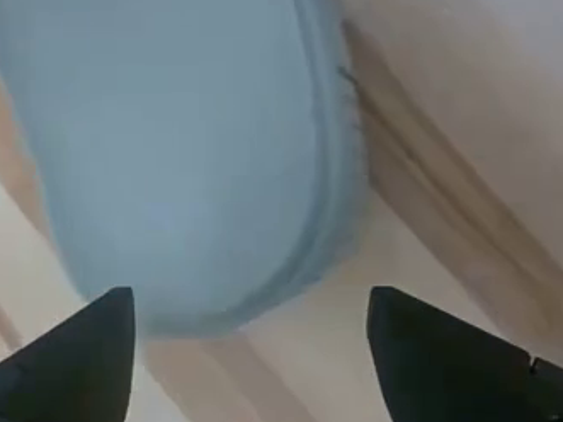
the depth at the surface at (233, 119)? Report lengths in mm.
around 143 mm
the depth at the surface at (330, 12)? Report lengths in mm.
around 133 mm
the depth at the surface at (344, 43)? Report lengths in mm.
around 134 mm
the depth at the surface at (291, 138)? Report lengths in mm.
around 139 mm
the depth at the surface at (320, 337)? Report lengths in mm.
around 151 mm
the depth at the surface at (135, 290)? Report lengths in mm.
around 163 mm
